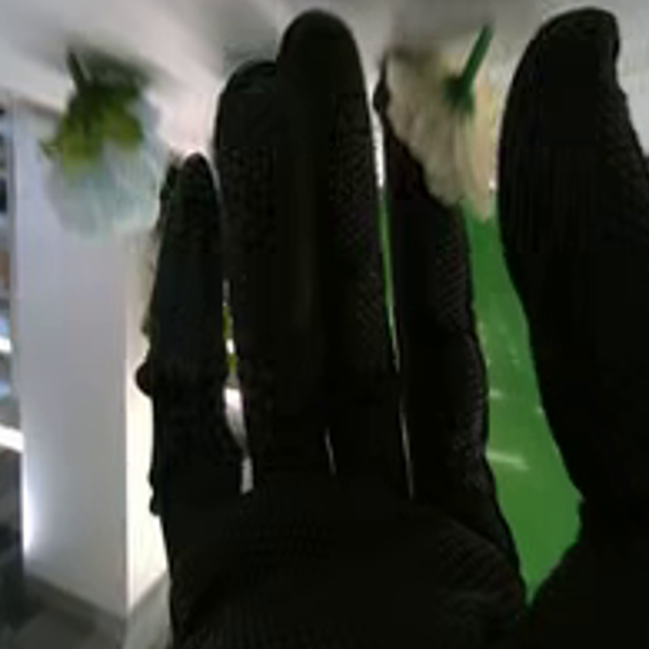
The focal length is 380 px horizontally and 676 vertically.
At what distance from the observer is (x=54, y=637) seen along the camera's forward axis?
2761 mm

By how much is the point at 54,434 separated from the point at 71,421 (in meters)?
0.158

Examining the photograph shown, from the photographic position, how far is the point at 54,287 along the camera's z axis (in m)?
2.505

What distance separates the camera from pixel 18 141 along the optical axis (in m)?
2.491

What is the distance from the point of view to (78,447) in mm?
2576

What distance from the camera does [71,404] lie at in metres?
2.554

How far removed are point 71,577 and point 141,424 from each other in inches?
32.37

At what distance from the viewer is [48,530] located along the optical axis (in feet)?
8.887

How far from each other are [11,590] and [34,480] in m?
0.725

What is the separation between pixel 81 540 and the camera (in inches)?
104.39

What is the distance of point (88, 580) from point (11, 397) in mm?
1684

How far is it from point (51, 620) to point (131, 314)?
1527 millimetres

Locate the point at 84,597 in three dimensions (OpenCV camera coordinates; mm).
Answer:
(-1684, 1078, 2695)

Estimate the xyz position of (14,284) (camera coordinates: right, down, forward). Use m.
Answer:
(-2.109, -0.155, 2.585)

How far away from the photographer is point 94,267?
2426 mm

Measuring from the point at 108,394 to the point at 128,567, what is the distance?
2.309 ft

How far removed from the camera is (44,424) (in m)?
2.624

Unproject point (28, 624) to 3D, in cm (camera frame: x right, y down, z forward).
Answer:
(-216.3, 123.0, 281.8)
